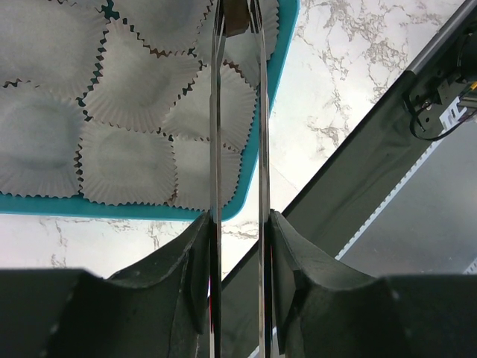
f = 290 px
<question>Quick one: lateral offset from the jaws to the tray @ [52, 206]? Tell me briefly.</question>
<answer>0.125 meters to the left or so.</answer>
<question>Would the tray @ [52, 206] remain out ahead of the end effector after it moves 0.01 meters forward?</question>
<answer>yep</answer>
